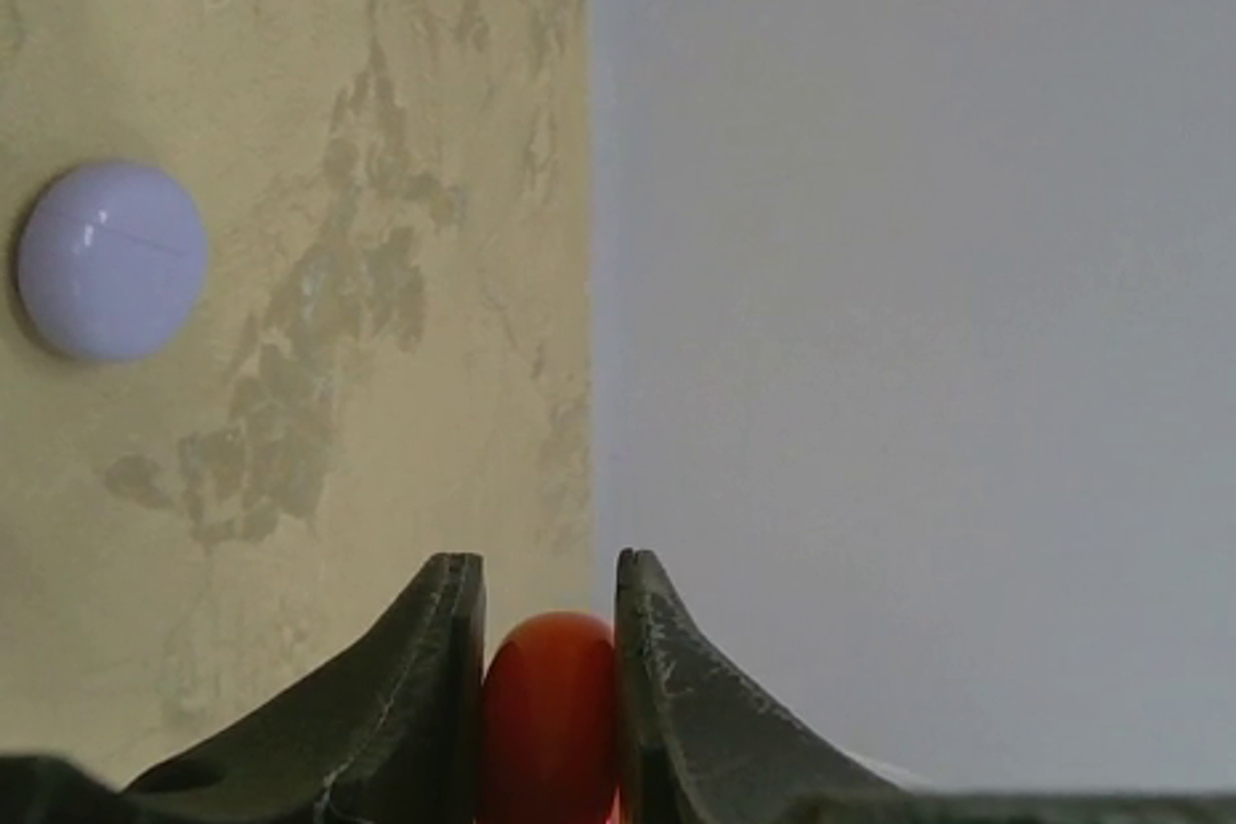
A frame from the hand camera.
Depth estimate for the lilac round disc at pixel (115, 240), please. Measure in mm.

239 millimeters

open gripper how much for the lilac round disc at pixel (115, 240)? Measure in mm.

45 millimeters

